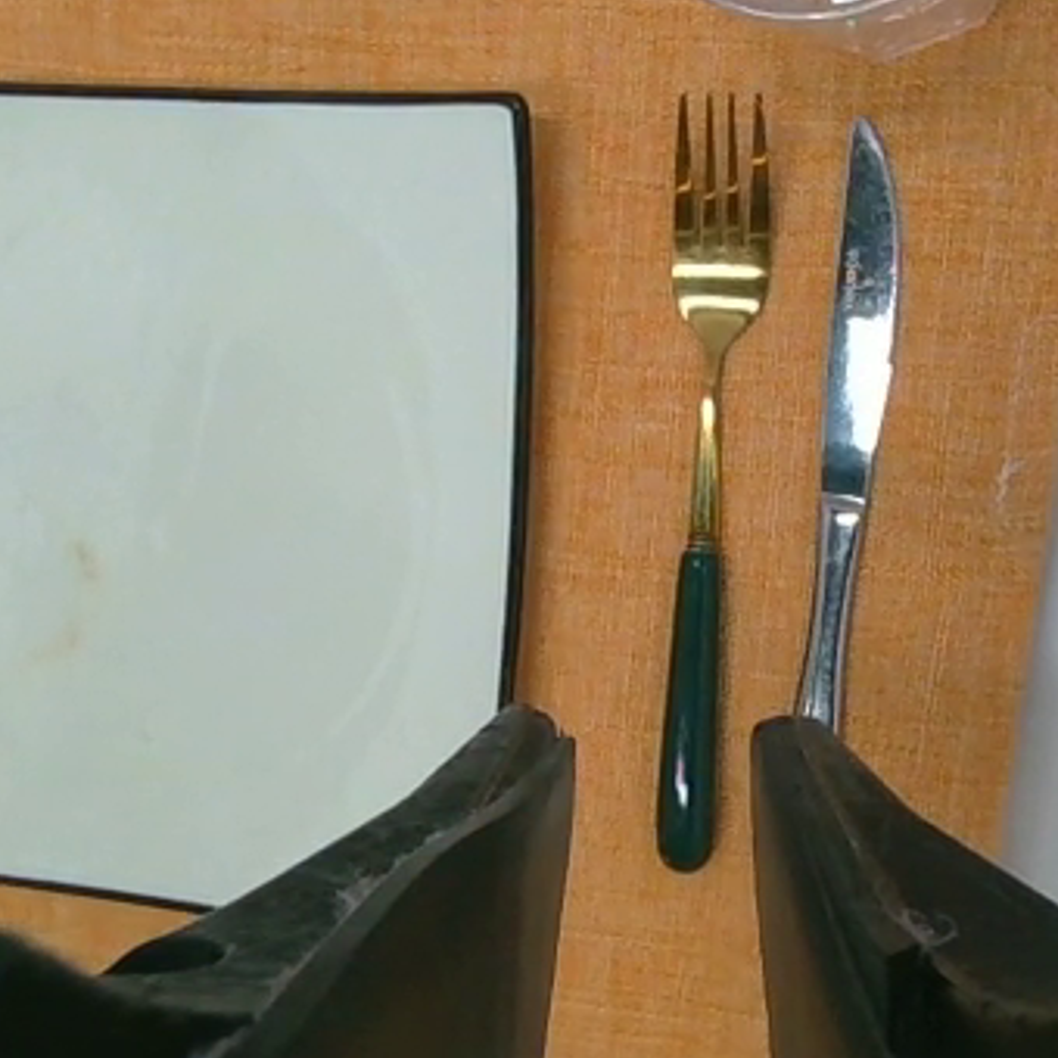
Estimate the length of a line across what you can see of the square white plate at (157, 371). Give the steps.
Real size ≈ 21.4 cm
Edge pixels: (115, 892), (139, 95)
Apparent size = √((139 - 115)² + (892 - 95)²) = 797 px
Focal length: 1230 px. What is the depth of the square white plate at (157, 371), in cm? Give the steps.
Depth = focal length × real size / apparent size = 1230 × 21.4 / 797 = 33.0 cm
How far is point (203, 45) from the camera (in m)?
0.312
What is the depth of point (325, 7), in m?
0.306
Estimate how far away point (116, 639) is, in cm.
33.1
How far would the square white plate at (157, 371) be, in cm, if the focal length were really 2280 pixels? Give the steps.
Depth = focal length × real size / apparent size = 2280 × 21.4 / 797 = 61.2 cm
